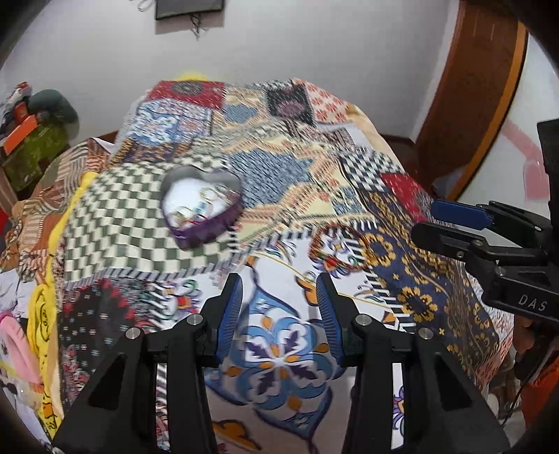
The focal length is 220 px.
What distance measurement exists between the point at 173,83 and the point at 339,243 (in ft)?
2.40

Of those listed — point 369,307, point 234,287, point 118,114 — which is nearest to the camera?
point 234,287

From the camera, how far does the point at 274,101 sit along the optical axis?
2.092 feet

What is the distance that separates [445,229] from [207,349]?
0.470 ft

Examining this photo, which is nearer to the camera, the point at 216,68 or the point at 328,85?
the point at 216,68

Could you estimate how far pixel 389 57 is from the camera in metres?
1.14

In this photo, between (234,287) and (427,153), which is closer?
(234,287)

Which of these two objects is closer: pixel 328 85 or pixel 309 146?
pixel 309 146

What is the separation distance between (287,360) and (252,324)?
0.04m

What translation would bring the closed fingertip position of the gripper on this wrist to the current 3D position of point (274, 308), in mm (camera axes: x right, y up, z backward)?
(-4, -28, -23)

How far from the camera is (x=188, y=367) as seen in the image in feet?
0.17

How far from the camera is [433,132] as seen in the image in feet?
4.94

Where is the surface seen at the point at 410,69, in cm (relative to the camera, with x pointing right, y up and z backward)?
(112.9, 134.5, -122.6)

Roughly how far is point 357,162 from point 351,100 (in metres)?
1.50

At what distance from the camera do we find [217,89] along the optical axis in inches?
23.12

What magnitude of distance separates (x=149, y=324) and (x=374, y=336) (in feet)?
0.57

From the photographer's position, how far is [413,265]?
200 mm

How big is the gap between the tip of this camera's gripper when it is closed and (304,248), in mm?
71

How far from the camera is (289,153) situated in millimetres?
344

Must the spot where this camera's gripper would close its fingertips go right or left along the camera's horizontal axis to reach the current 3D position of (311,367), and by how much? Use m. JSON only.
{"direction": "right", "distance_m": 0.021}

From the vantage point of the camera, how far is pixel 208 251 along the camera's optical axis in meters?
0.22

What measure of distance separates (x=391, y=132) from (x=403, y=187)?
1.90 m

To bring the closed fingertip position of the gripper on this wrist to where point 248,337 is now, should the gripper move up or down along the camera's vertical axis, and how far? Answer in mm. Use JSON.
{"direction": "down", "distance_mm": 44}

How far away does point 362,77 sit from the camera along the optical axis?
1.28 meters

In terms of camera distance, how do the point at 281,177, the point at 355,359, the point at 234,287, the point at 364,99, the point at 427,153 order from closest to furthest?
the point at 355,359
the point at 234,287
the point at 281,177
the point at 364,99
the point at 427,153

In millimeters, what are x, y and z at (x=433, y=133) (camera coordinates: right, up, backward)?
(1442, 856, -1500)

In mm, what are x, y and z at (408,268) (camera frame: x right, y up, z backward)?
(133, -45, -190)
